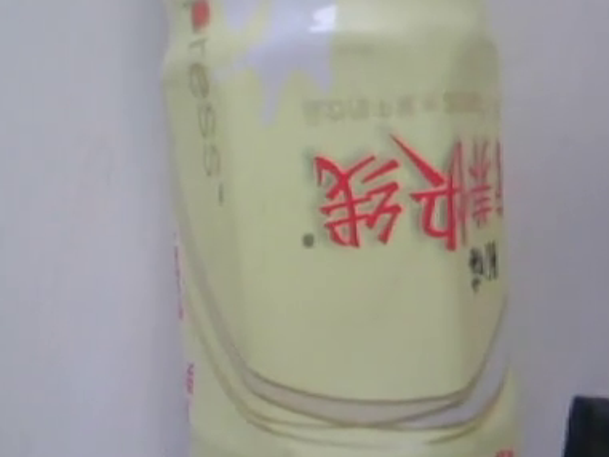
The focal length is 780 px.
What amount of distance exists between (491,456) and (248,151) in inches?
2.56

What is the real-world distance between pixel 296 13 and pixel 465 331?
0.06 m

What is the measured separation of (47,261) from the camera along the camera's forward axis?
0.705ft

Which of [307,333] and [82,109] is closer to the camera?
[307,333]

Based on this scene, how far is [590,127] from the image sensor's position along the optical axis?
161mm

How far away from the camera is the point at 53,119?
20.9 cm

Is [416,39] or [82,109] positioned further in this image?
[82,109]

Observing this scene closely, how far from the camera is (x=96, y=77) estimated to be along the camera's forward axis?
202 mm

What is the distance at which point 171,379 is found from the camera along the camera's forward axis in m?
0.20

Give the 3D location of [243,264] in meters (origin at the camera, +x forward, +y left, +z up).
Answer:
(0.129, 0.010, -0.006)

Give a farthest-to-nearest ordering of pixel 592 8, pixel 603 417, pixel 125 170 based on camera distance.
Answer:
pixel 125 170
pixel 592 8
pixel 603 417

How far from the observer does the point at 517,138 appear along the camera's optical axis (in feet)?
0.54

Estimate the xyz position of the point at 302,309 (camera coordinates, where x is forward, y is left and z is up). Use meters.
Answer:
(0.127, 0.000, -0.013)

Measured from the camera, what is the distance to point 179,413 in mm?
204

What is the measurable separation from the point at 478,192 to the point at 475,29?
0.087 feet

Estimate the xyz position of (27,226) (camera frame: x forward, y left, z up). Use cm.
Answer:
(21.6, 7.7, 0.1)

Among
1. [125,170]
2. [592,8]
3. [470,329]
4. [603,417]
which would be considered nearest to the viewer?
[603,417]

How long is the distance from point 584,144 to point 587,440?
0.07 meters

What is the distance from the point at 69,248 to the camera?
212 mm

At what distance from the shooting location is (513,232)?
16.8cm

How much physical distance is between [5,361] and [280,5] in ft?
0.49

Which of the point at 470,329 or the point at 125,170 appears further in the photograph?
the point at 125,170

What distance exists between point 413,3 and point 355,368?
0.191ft
